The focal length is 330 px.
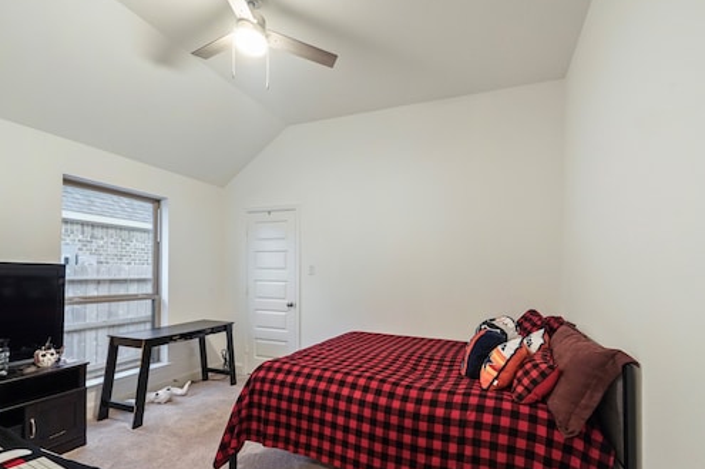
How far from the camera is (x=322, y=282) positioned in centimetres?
388

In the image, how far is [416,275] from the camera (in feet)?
11.2

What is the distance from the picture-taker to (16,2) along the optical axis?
2.24 m

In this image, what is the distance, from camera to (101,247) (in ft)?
11.4

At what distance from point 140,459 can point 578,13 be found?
433 cm

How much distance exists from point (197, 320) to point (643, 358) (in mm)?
4305

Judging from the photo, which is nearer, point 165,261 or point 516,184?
point 516,184

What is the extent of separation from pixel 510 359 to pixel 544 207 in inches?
70.1

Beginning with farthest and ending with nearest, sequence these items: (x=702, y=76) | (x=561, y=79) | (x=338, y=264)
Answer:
(x=338, y=264) > (x=561, y=79) > (x=702, y=76)

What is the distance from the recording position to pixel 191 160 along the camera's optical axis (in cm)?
398

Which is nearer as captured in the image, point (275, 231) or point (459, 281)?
point (459, 281)

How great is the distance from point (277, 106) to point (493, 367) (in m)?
3.36

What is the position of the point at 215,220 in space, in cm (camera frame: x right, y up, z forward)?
(-178, 16, 453)

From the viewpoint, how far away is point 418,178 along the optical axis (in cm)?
350

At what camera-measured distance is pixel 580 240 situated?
7.25 ft

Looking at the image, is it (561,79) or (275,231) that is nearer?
(561,79)

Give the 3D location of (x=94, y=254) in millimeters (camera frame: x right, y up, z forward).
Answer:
(-2498, -221, 3407)

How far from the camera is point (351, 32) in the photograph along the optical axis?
256cm

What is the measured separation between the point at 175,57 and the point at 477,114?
107 inches

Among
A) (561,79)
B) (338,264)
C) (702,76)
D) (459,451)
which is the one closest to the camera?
(702,76)

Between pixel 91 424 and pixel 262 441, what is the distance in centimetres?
195

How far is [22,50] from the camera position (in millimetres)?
2448

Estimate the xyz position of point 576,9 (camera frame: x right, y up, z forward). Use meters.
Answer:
(1.50, 1.48, 2.20)
